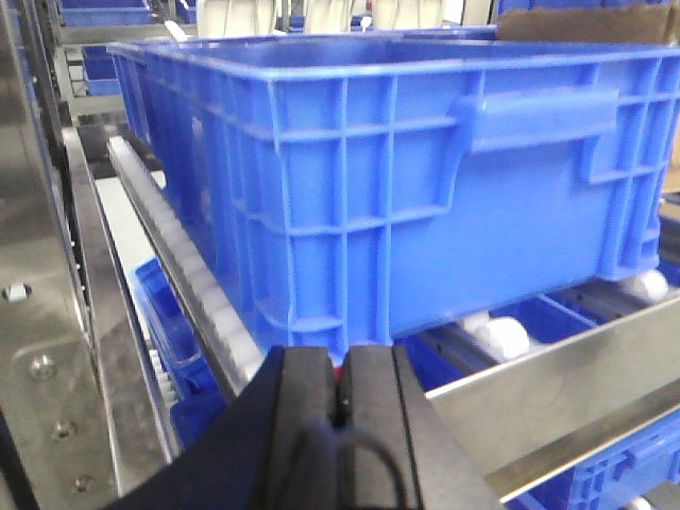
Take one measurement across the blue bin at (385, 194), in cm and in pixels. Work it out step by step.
True size: about 43.3 cm
Endpoints: (172, 205), (661, 181)
Size in the image = sqrt((661 - 172)^2 + (205 - 181)^2) = 490 px
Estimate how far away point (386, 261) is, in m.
0.280
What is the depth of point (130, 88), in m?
0.667
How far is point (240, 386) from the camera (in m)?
0.301
